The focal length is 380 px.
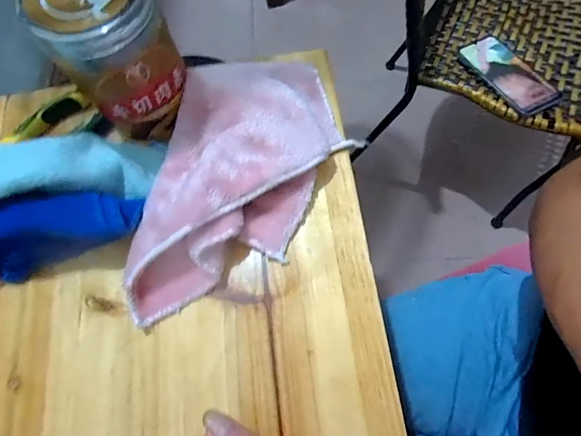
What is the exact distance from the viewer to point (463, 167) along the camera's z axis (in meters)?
0.912

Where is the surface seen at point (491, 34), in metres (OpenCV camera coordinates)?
(0.352, -0.322, 0.672)

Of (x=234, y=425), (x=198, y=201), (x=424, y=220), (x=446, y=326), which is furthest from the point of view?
(x=424, y=220)

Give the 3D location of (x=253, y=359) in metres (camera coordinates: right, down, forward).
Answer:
(-0.028, 0.107, 0.289)

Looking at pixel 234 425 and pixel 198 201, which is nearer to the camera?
pixel 234 425

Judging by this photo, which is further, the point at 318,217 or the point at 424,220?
the point at 424,220

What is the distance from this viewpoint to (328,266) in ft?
1.004

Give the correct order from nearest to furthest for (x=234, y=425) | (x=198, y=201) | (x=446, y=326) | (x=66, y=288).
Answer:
(x=234, y=425) → (x=198, y=201) → (x=66, y=288) → (x=446, y=326)

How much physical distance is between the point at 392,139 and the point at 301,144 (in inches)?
27.49

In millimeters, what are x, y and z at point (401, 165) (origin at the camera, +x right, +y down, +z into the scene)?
(272, -128, 935)

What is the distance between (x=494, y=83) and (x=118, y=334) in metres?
0.636

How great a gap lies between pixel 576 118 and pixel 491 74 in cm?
14.0

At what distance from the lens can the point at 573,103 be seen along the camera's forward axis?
0.592 metres

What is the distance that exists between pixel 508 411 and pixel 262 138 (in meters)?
0.344

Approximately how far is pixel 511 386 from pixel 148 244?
1.181 ft

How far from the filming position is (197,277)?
0.984 feet

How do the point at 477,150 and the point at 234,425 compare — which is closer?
the point at 234,425

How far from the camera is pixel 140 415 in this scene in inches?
10.98

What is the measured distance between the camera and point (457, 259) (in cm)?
83.4

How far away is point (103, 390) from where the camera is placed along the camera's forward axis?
0.286 metres

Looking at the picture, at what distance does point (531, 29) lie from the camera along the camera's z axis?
2.185 ft

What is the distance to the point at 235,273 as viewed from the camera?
12.08 inches

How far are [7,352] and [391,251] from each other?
697mm
